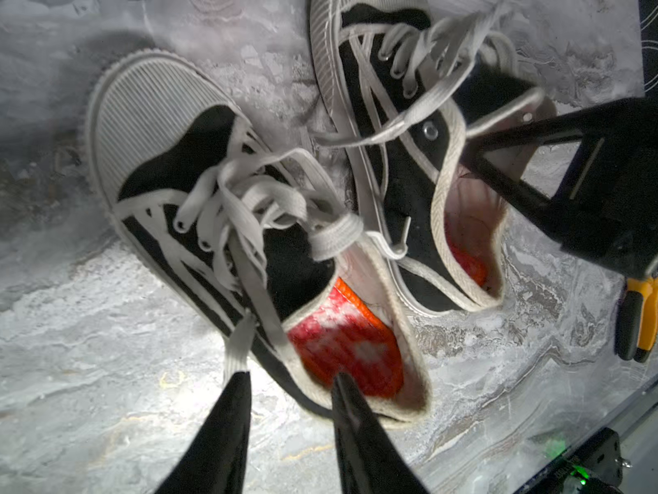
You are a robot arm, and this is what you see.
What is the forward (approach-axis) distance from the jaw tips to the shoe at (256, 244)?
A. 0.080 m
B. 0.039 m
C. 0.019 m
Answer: B
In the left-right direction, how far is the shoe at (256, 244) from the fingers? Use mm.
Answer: left by 15 mm
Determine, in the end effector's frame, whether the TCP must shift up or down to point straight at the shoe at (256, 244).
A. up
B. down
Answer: A
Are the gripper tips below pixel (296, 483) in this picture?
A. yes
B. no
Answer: B
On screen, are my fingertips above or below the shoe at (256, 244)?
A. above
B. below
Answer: B
